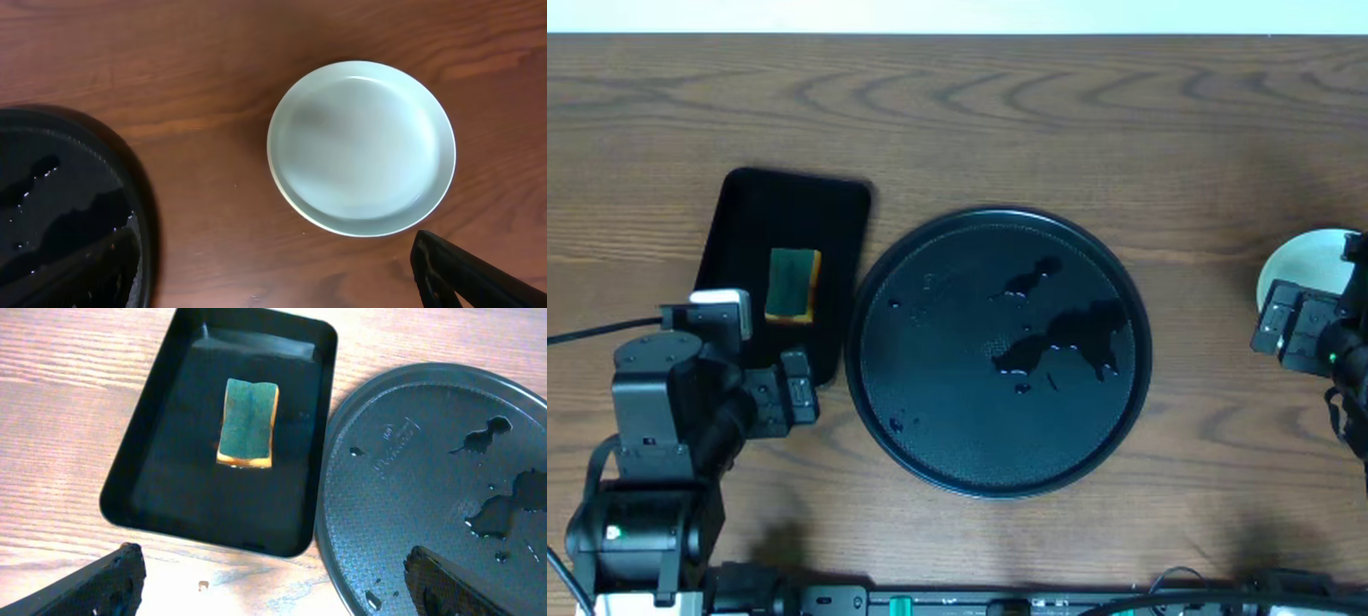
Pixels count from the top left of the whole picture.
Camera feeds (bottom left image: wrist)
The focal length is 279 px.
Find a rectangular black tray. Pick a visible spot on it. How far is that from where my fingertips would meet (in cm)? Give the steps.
Where the fingertips would meet: at (273, 561), depth ≈ 9.5 cm
Rectangular black tray: at (154, 479), depth ≈ 28.5 cm
Forward = object depth - fingertip depth = 28.5 - 9.5 = 19.0 cm
Right of the fingertips ≈ -12.4 cm
Down from the fingertips ≈ -1.6 cm
Total distance = √(forward² + right² + down²) = √(19.0² + (-12.4)² + (-1.6)²) = 22.7 cm
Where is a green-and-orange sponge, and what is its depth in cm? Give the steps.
Location: (248, 422)
Edge pixels: (243, 467), (253, 382)
Span in the image = √((253 - 243)² + (467 - 382)²) = 86 px
Actual span ≈ 9.2 cm
Depth = focal length × actual span / span in the image = 279 × 9.2 / 86 = 29.8 cm
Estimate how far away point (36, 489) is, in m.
0.271
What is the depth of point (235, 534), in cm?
27.4
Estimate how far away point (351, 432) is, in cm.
32.2
